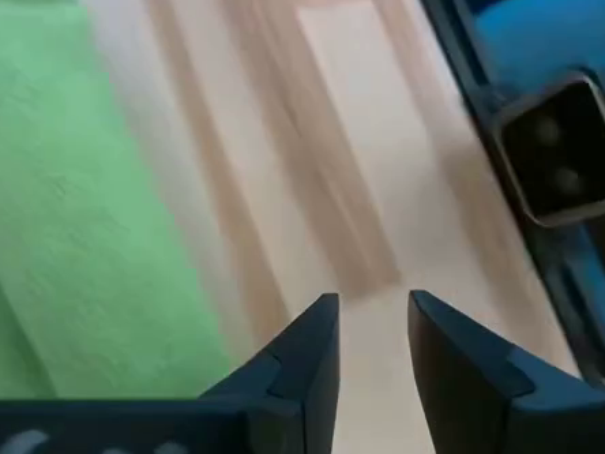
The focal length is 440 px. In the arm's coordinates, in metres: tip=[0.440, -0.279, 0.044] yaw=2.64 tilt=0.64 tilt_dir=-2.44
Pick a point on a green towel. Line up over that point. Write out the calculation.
Green towel: at (49, 307)
Going straight down, the gripper lands at: (327, 320)
Offset right in the image ≈ -0.085 m
Offset up in the image ≈ 0.003 m
Image right, in the arm's axes = (cos(yaw), sin(yaw)) = (cos(2.64), sin(2.64)) = (-0.877, 0.481)
Image up, in the arm's axes = (-sin(yaw), cos(yaw)) = (-0.481, -0.877)
Move = offset right · image right + offset up · image up = -0.085 · (-0.877, 0.481) + 0.003 · (-0.481, -0.877) = (0.073, -0.044) m
New position = tip + move = (0.440, -0.279) + (0.073, -0.044) = (0.513, -0.323) m
Distance to move = √(0.073² + (-0.044)²) = 0.085 m
Lined up before the move (within 0.02 m)? 0.085 ≥ 0.02, so no
